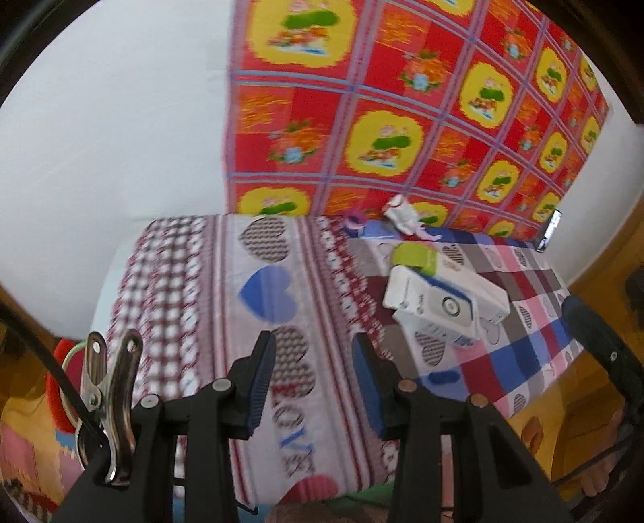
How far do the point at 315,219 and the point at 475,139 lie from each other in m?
0.320

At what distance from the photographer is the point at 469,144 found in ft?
1.029

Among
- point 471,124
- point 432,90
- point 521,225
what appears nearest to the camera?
point 432,90

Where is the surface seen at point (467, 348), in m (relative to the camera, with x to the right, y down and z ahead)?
(0.230, 0.108, 0.302)

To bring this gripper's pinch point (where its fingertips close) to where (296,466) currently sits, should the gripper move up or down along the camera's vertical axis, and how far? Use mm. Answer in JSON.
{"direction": "down", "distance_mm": 155}

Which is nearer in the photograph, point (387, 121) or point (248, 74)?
point (248, 74)

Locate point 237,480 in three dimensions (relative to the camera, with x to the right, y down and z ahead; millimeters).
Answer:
(-73, 201, 171)

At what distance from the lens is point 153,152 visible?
0.858 ft

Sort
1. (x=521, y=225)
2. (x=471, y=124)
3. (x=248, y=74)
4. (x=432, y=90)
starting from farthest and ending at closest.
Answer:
1. (x=521, y=225)
2. (x=471, y=124)
3. (x=432, y=90)
4. (x=248, y=74)

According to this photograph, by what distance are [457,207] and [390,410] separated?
496 mm

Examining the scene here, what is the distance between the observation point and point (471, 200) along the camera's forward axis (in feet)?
1.397

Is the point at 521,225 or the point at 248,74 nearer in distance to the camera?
the point at 248,74

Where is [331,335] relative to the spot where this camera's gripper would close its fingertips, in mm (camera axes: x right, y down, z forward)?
(23, 38, 161)

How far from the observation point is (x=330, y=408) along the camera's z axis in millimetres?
237

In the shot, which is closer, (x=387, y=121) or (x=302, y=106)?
(x=302, y=106)

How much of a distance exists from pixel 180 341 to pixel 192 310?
0.137 feet

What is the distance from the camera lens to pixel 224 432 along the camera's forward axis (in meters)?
0.062

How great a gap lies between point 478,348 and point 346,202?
0.324 meters

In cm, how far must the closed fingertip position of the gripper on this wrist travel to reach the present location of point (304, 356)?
15.1

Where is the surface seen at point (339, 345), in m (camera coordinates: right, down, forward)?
(0.031, 0.084, 0.284)

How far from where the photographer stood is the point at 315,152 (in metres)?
0.312

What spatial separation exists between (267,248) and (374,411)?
30.1 cm

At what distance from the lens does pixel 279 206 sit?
387 millimetres

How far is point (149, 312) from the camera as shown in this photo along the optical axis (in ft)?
0.846

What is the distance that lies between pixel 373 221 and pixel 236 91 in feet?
1.038

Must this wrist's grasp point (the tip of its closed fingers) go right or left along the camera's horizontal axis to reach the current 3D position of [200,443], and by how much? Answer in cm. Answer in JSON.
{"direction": "left", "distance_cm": 3.0}

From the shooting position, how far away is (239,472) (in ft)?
0.581
